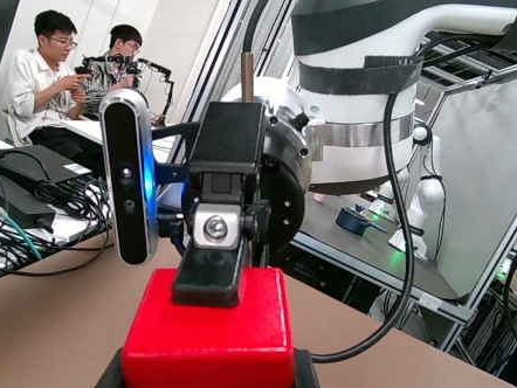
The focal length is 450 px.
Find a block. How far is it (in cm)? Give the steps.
Location: (209, 385)
Opposite edges: (123, 371), (293, 371)
Apparent span = 293 - 123 = 170 px
Actual span ≈ 4.7 cm
Distance from the camera = focal length × actual span / apparent span = 450 × 4.7 / 170 = 12.4 cm
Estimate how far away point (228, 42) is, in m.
1.20
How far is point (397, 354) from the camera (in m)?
1.09
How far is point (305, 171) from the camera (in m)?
0.33
